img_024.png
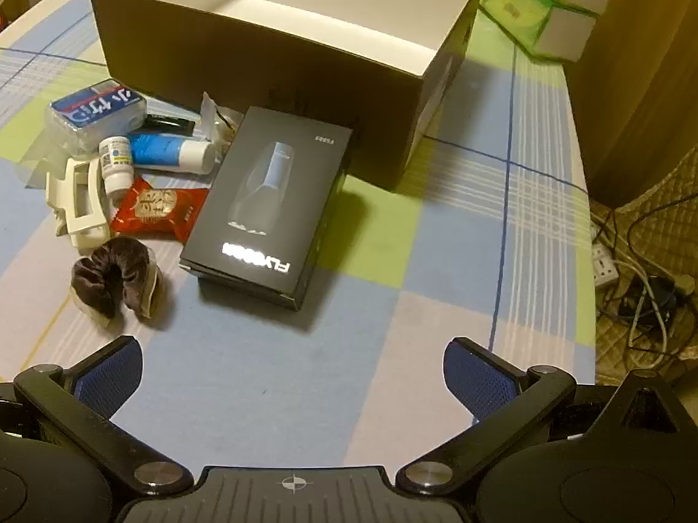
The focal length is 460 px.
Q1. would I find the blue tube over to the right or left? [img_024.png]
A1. Left

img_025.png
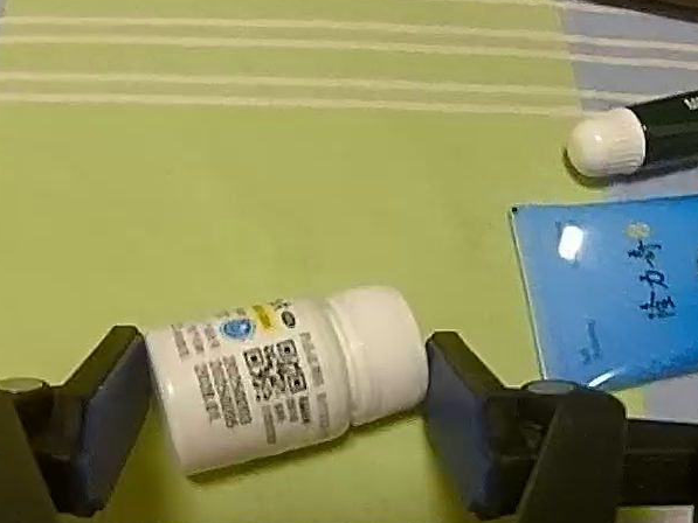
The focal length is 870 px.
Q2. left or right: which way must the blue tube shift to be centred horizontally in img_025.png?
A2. Left

